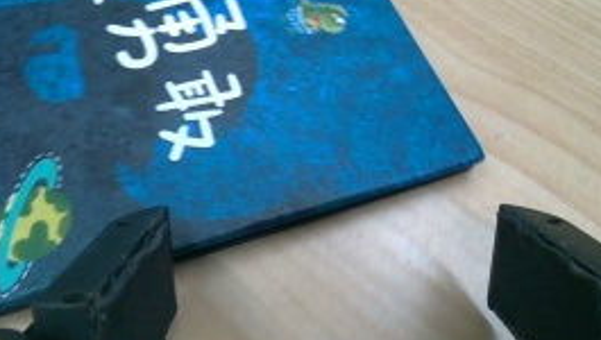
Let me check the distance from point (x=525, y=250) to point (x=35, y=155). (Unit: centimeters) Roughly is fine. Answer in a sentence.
Point (x=525, y=250) and point (x=35, y=155) sit about 9 cm from each other.

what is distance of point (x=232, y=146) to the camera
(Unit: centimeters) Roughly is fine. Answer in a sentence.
The camera is separated from point (x=232, y=146) by 10 cm.

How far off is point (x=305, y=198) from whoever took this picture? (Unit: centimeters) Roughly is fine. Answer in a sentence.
The z-distance from the camera to point (x=305, y=198) is 10 cm.

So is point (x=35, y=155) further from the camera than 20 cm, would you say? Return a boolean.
False

